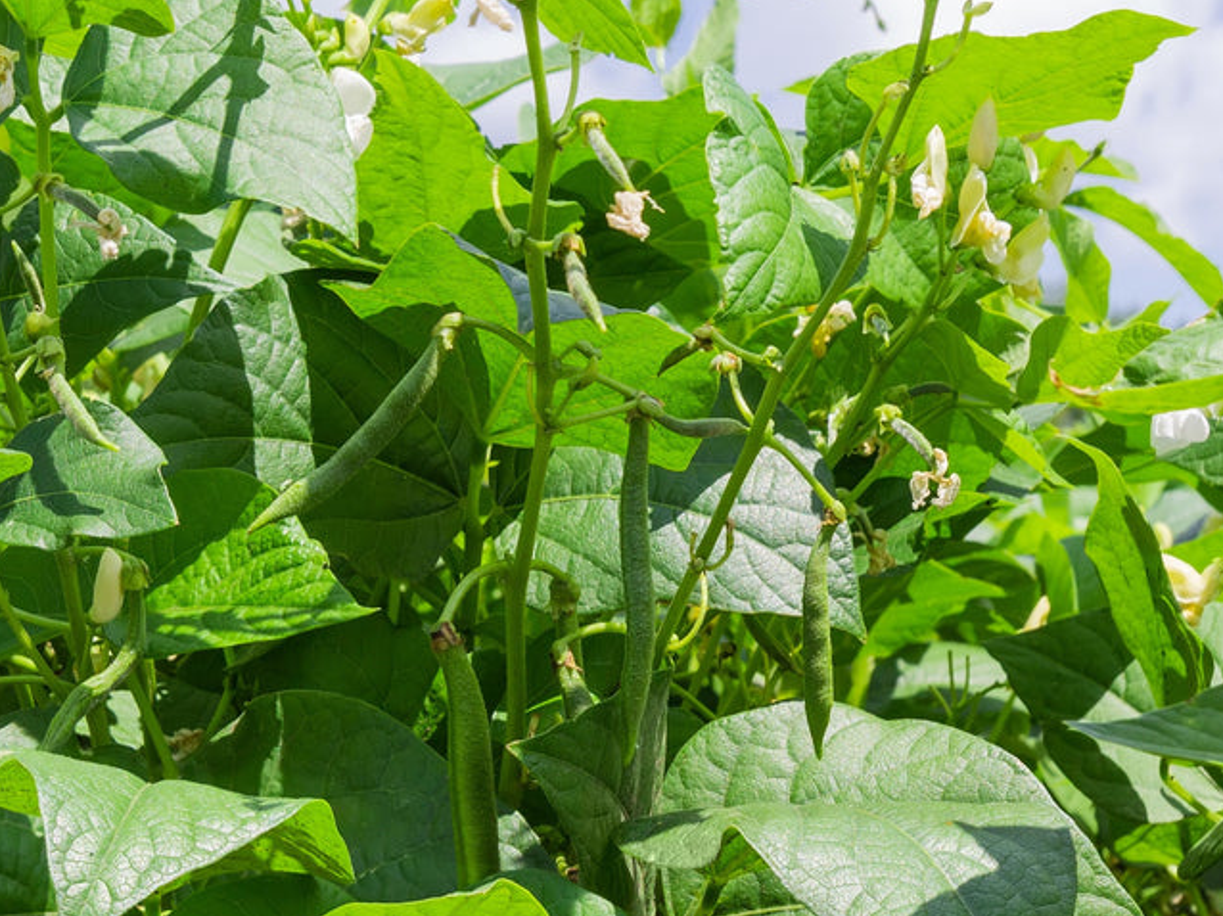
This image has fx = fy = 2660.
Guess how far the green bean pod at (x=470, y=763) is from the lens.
Roughly 58 centimetres.
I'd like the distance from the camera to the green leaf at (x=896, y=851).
Roughly 55 centimetres.
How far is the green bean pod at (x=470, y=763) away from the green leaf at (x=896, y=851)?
It comes to 9 centimetres.
